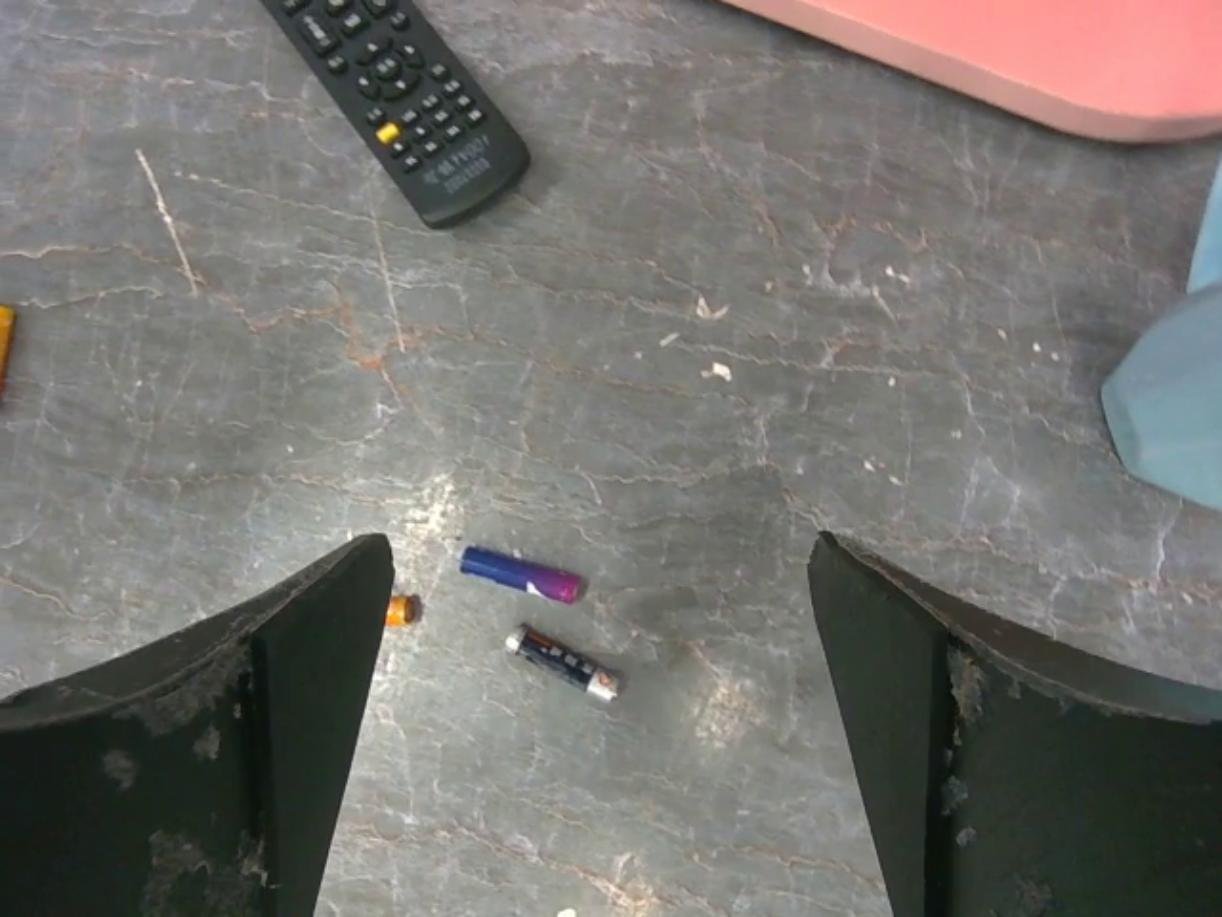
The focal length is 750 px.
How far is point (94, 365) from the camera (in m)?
0.295
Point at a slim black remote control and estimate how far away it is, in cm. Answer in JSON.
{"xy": [426, 119], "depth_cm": 27.5}
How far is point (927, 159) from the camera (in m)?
0.287
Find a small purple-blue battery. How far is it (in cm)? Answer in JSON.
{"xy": [520, 574], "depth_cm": 26.7}
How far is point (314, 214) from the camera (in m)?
0.297
